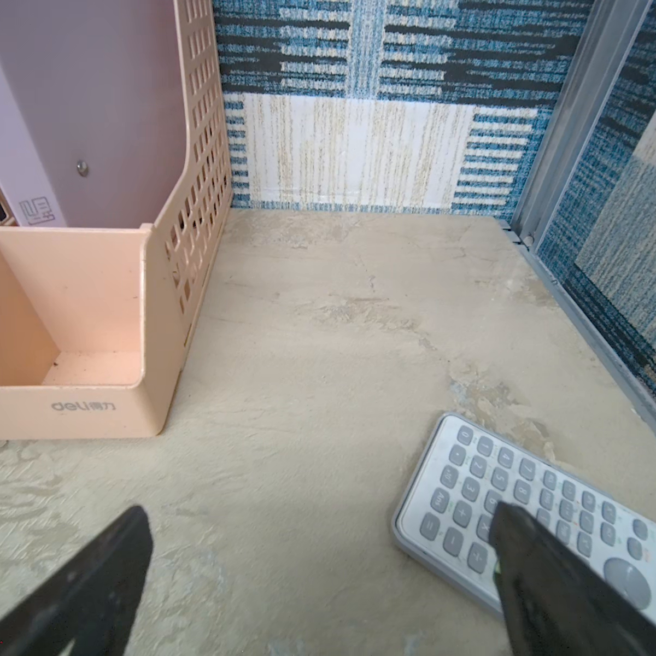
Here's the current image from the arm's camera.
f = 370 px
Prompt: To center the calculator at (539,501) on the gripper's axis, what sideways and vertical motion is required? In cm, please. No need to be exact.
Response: right 11, down 7

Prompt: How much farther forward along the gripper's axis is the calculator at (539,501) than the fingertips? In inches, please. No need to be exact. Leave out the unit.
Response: 3

